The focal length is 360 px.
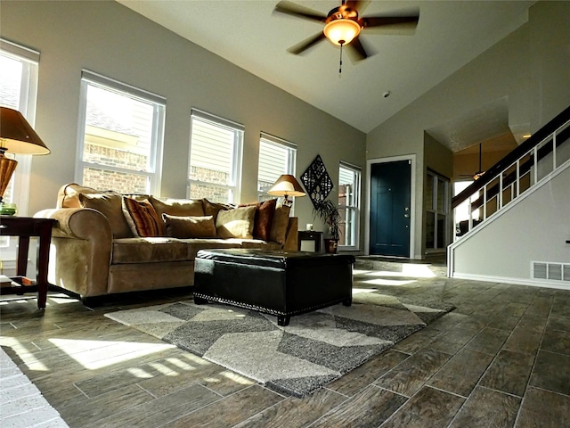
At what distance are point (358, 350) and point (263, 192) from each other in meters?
3.95

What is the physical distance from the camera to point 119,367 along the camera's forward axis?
4.81 ft

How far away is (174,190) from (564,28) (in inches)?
228

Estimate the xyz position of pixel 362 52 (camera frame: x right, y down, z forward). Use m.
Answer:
(0.84, -1.75, 3.86)

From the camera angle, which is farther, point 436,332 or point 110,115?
point 110,115

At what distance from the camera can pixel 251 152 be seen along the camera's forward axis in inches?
205

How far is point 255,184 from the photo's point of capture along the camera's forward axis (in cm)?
529

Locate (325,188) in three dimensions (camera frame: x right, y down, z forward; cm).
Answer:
(75, -47, 658)

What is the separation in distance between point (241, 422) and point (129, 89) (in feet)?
12.1

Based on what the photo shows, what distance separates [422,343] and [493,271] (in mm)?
3349

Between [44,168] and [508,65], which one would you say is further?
[508,65]

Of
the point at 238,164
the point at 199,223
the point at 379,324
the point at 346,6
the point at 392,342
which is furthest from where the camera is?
the point at 238,164

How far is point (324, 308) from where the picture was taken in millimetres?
2666

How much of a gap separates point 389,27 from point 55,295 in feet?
12.5

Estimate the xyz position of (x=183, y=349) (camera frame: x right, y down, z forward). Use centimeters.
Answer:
(-49, 65, 172)

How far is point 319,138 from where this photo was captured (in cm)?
647

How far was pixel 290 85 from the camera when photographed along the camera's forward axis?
5.64 m

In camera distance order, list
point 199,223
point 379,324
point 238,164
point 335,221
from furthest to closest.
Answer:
point 335,221
point 238,164
point 199,223
point 379,324

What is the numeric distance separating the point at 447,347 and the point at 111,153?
353 cm

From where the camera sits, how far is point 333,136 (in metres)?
6.80

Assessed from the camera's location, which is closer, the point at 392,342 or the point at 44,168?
the point at 392,342

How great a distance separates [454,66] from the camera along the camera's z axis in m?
6.36

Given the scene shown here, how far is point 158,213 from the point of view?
11.9 feet
